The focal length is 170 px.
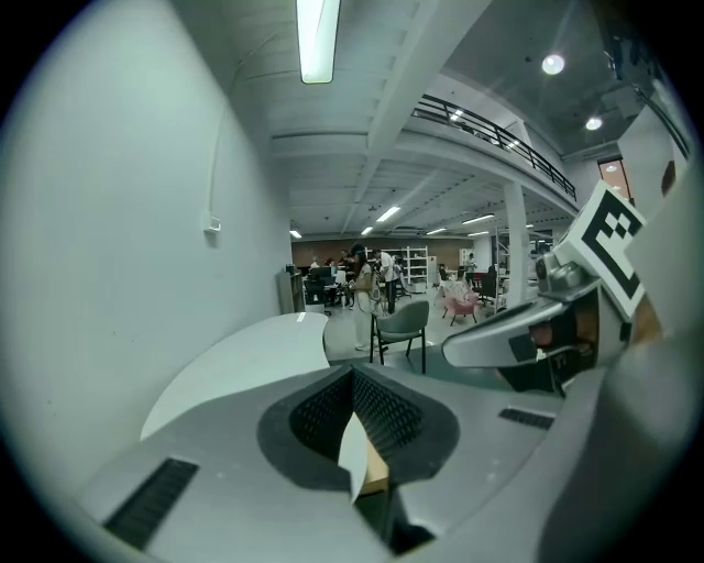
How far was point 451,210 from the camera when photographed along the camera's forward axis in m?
4.23

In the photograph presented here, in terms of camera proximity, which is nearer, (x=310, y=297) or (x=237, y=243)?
(x=237, y=243)

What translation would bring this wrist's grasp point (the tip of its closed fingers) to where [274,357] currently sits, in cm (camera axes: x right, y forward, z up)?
(-30.1, 47.3, -23.9)

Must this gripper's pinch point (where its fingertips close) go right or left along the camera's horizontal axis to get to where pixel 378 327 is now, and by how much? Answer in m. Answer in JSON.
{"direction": "right", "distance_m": 0.237}

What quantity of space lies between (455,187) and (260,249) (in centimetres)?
378.0

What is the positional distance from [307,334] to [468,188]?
3.81 meters

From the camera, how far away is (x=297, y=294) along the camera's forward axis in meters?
2.14

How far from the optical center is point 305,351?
2.087ft

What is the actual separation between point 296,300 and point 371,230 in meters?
3.56

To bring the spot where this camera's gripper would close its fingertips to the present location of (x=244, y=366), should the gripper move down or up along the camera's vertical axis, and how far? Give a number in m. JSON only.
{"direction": "down", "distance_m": 0.250}

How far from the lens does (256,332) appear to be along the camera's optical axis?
0.82 m

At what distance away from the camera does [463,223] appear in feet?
14.54

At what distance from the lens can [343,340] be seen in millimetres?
2772

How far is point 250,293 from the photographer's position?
1.10 meters

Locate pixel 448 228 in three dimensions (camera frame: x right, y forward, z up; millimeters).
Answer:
(3052, 4600, 1703)

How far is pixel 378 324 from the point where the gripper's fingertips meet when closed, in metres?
1.32

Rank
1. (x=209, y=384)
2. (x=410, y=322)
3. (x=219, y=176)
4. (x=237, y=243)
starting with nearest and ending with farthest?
(x=209, y=384), (x=219, y=176), (x=237, y=243), (x=410, y=322)

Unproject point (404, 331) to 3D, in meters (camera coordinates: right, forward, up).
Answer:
(0.441, 1.288, -0.397)

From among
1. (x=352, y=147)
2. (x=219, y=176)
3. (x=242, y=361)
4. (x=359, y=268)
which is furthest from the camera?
(x=359, y=268)

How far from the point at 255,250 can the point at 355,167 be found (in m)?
2.06

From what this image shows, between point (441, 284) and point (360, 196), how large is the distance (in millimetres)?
2653

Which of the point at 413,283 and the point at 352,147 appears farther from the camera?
the point at 413,283

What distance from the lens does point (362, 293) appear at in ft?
7.56

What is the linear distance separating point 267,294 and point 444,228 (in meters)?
5.20

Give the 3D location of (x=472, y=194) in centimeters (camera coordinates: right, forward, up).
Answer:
(285.6, 309.5, 207.7)

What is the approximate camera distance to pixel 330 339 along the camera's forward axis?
9.361 feet

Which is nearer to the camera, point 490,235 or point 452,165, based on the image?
point 452,165
